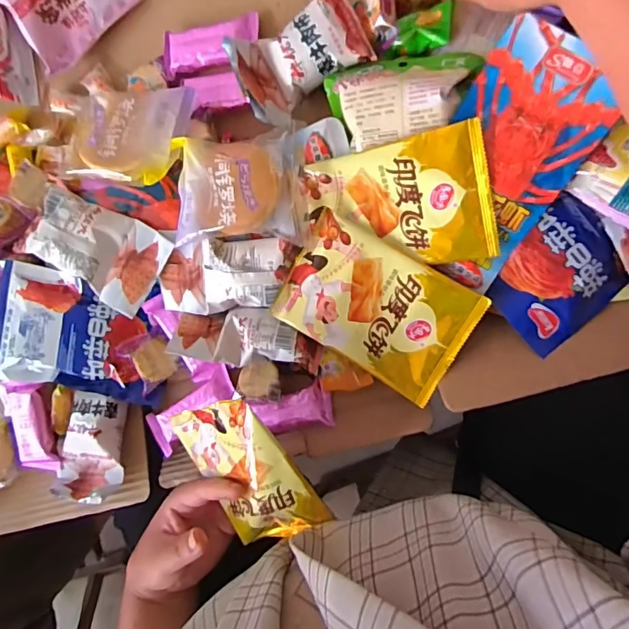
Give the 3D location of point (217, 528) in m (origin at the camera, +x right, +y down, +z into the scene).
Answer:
(-0.090, 0.199, 0.440)

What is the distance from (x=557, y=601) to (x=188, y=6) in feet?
1.780

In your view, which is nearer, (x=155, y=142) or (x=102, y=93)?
(x=155, y=142)

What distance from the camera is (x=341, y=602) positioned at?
0.269 meters

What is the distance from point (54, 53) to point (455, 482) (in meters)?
0.543

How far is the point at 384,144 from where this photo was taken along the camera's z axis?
37.5 centimetres

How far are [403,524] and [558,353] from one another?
0.180 metres

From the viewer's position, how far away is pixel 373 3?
38.8 cm

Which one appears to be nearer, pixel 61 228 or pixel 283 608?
pixel 283 608

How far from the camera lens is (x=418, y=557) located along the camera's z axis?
308 millimetres

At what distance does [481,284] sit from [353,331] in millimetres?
112

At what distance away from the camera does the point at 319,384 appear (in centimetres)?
44.3

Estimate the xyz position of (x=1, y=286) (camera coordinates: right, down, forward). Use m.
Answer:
(-0.307, -0.027, 0.466)

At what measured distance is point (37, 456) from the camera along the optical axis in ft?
1.568

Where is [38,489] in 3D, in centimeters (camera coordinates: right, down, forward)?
(-29.9, 18.9, 51.3)

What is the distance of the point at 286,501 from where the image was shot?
0.380 meters

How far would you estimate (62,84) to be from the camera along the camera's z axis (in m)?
0.466

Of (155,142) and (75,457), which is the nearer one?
(155,142)

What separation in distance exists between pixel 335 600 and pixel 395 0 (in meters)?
0.451

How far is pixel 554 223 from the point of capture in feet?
1.225

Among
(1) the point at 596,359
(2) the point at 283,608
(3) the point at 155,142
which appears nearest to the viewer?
(2) the point at 283,608

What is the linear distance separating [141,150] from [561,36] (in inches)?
13.10

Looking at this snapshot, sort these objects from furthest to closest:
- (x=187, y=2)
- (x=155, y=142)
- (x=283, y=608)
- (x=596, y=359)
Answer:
(x=187, y=2), (x=155, y=142), (x=596, y=359), (x=283, y=608)
